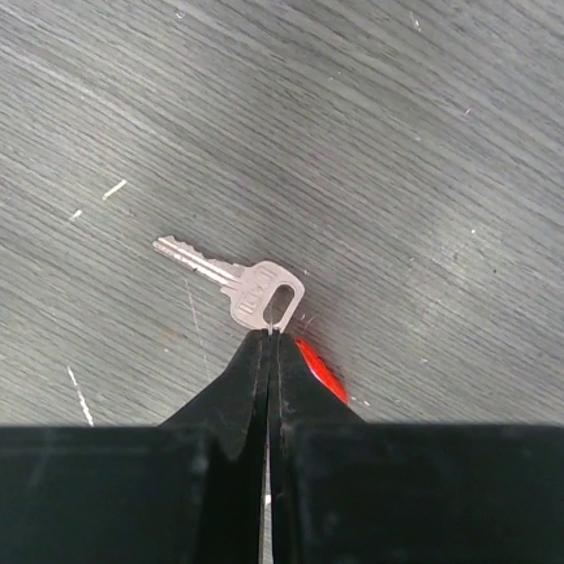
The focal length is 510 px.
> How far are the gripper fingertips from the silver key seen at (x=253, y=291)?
3.4 cm
